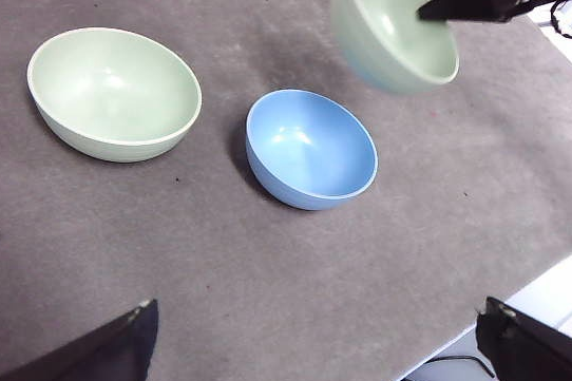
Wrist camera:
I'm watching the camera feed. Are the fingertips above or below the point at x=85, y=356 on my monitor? The fingertips appear above the point at x=85, y=356 in the picture.
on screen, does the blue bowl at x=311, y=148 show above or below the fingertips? In the picture, the blue bowl at x=311, y=148 is above the fingertips.
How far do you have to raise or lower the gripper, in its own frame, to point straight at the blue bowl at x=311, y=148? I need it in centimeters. The gripper should go 4.1 centimeters down.
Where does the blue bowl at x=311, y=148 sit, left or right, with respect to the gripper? My answer: left.
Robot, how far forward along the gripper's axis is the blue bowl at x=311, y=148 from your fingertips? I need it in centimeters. Still 41.2 centimeters.
